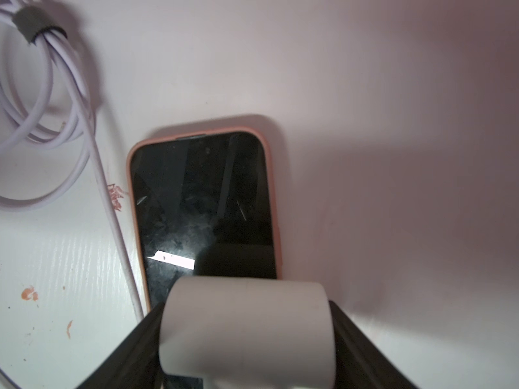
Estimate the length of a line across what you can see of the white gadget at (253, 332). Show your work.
Real size: about 5.9 cm
Opposite edges: (160, 332), (333, 332)
Size in pixels = 333 - 160 = 173 px
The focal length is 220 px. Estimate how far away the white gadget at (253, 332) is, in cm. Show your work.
Distance = focal length * real size / size in pixels = 220 * 5.9 / 173 = 7.5 cm
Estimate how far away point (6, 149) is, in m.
0.133
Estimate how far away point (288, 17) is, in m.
0.104
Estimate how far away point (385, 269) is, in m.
0.109
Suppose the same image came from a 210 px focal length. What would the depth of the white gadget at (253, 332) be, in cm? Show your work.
Distance = focal length * real size / size in pixels = 210 * 5.9 / 173 = 7.2 cm
